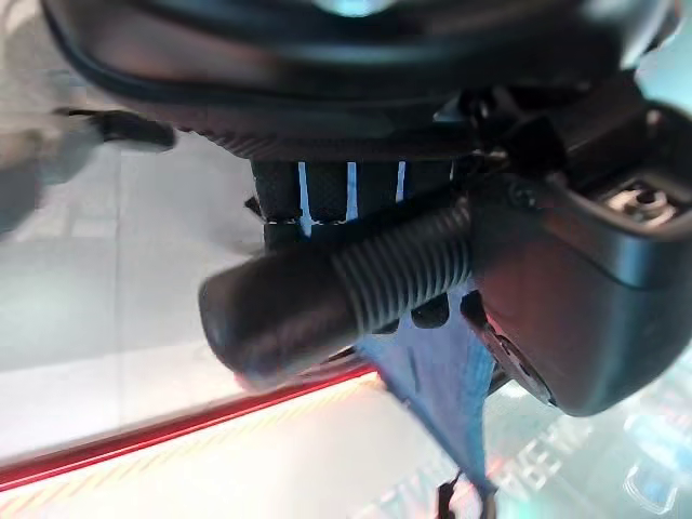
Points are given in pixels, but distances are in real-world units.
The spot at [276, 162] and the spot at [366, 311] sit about 5 centimetres from each other.
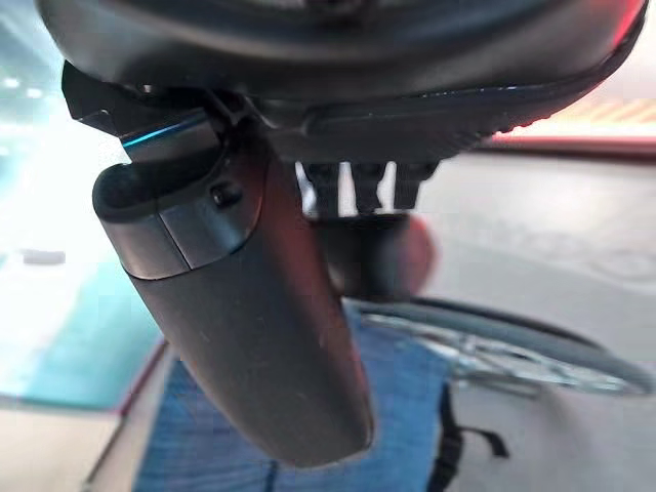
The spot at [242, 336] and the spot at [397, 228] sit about 6 centimetres from each other.
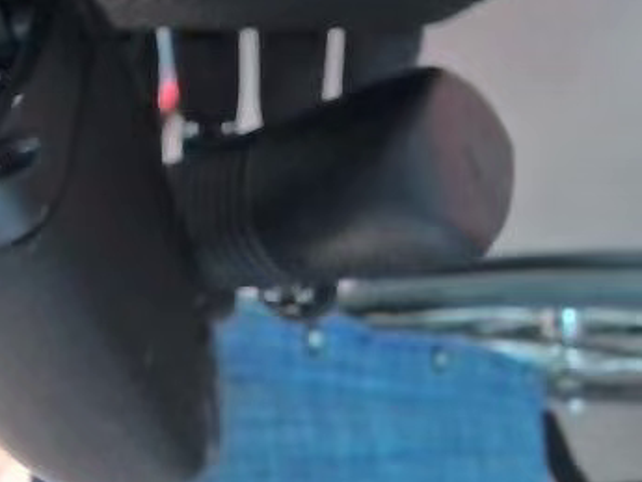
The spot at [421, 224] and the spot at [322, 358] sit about 17 centimetres from each other.
